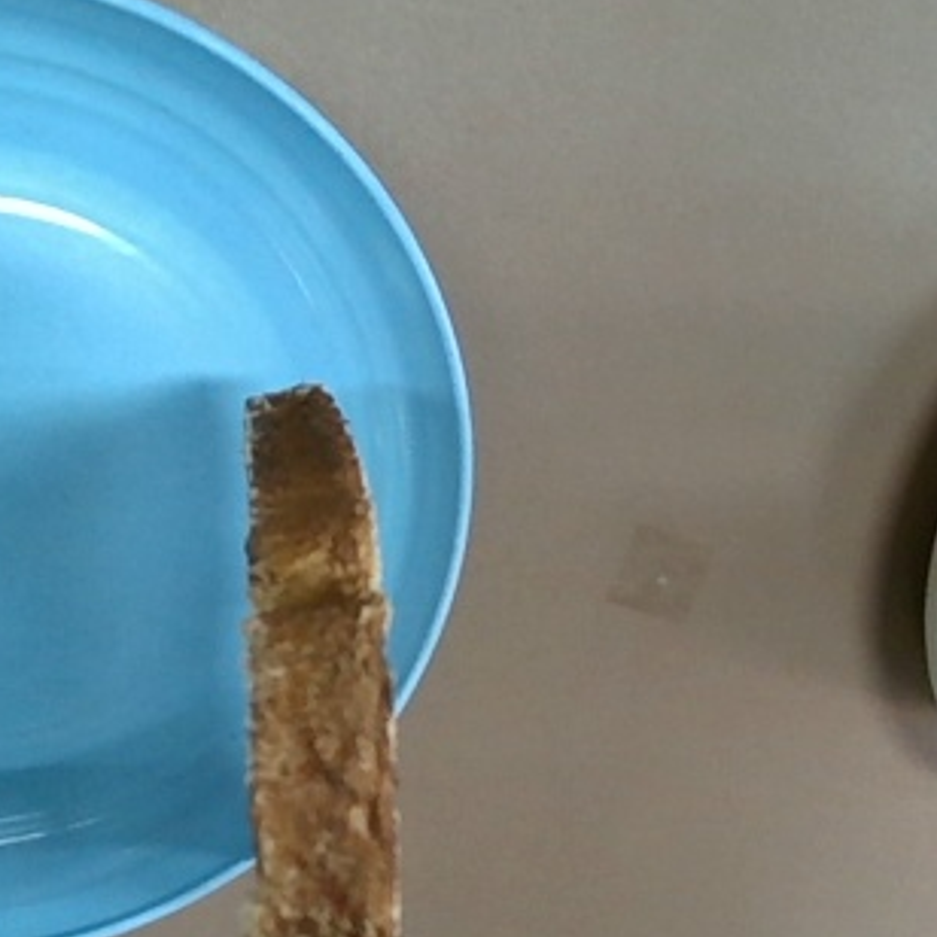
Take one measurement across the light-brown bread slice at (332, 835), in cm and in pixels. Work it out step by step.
True span ≈ 1.3 cm
Edges: (256, 834), (396, 836)
Span in pixels = √((396 − 256)² + (836 − 834)²) = 140 px
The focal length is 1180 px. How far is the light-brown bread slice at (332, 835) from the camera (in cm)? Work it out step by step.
Distance = focal length × true span ÷ span in pixels = 1180 × 1.3 ÷ 140 = 11.0 cm
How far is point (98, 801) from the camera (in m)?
0.271
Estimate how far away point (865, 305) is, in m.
0.328
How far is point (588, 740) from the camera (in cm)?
34.2
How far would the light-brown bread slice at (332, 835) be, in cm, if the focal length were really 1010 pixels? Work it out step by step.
Distance = focal length × true span ÷ span in pixels = 1010 × 1.3 ÷ 140 = 9.4 cm
